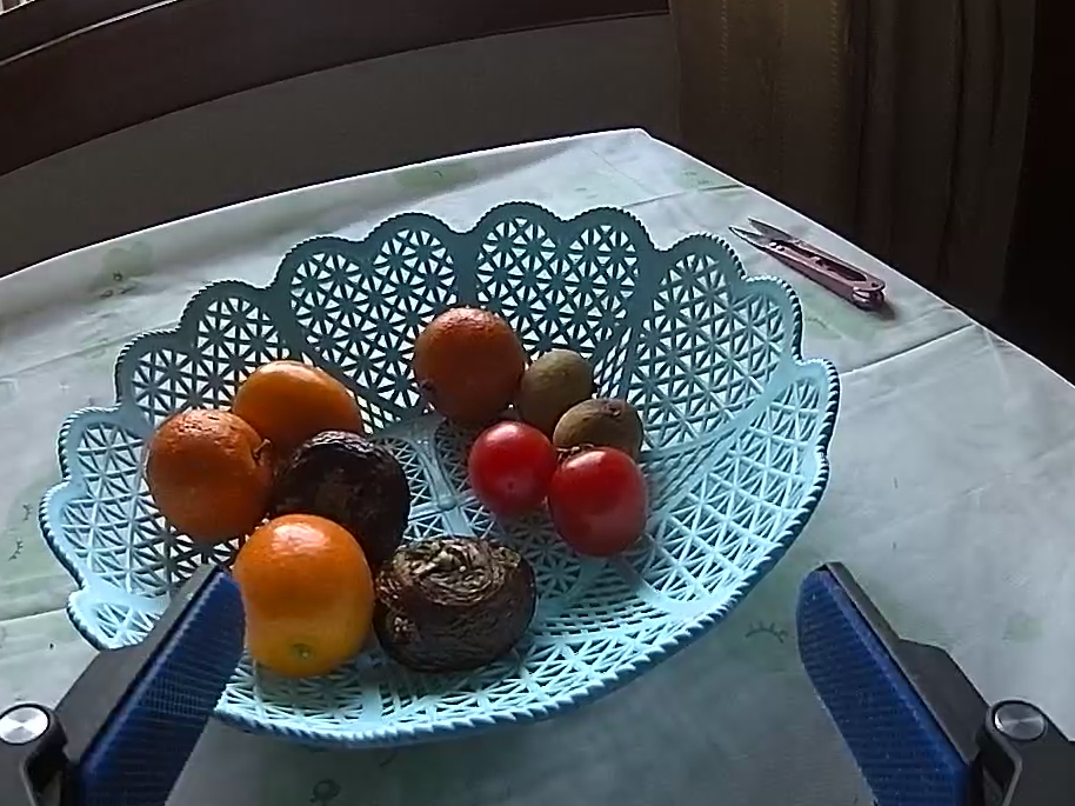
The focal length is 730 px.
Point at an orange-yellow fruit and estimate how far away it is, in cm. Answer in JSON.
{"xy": [302, 572], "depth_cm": 15.5}
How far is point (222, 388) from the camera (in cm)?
24.4
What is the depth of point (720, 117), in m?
0.80
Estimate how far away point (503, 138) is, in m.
0.78
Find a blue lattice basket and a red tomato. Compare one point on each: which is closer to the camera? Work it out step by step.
Blue lattice basket: pixel (701, 344), depth ≈ 22.8 cm
Red tomato: pixel (596, 493), depth ≈ 19.0 cm
Comparison: 19.0 < 22.8
Closer to the camera: red tomato
